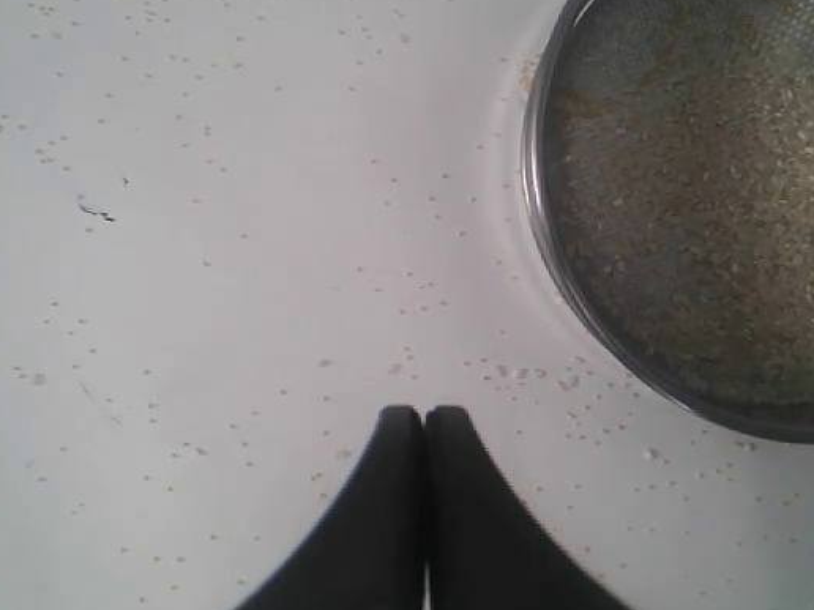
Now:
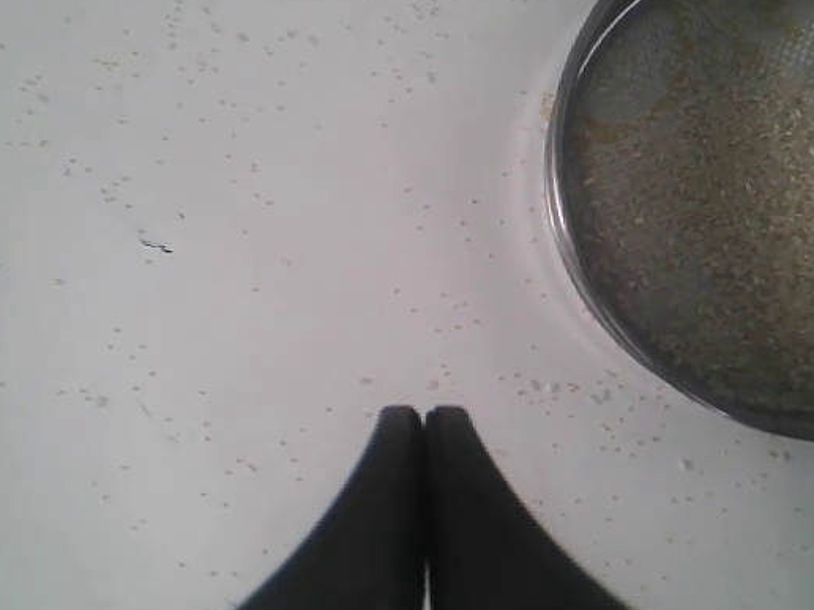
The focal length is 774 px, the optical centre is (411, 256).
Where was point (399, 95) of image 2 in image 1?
[369, 57]
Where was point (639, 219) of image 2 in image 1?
[618, 201]
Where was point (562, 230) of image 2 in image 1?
[537, 209]
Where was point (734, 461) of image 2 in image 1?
[701, 452]
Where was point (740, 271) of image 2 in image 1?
[719, 259]
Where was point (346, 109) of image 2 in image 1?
[310, 70]
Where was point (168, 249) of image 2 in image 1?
[110, 217]
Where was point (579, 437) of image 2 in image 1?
[545, 425]
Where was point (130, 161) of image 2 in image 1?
[69, 119]
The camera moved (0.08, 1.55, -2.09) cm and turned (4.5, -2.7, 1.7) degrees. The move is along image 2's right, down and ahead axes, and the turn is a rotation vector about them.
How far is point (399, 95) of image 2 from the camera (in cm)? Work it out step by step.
In image 1: (369, 57)
Lens distortion: small
Corrected for the turn = (369, 57) rotated by (-4.5, 2.7, -1.7) degrees = (401, 122)
Disparity in y = 122 − 95 = 27 px
Pixels from centre = 122 − 256 = -134 px
Depth = (focal length × move down − pixels from centre × move ahead) / disparity = (774 × 1.55 − (-134) × (-2.09)) / 27 = (1199.7 − 280.06) / 27 = 919.64 / 27 = 34.1 cm
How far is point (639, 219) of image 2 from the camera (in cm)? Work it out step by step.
In image 1: (618, 201)
Lens distortion: small
Corrected for the turn = (618, 201) rotated by (-4.5, 2.7, -1.7) degrees = (656, 255)
Disparity in y = 255 − 219 = 36 px
Pixels from centre = 255 − 256 = -1 px
Depth = (focal length × move down − pixels from centre × move ahead) / disparity = (774 × 1.55 − (-1) × (-2.09)) / 36 = (1199.7 − 2.09) / 36 = 1197.61 / 36 = 33.3 cm
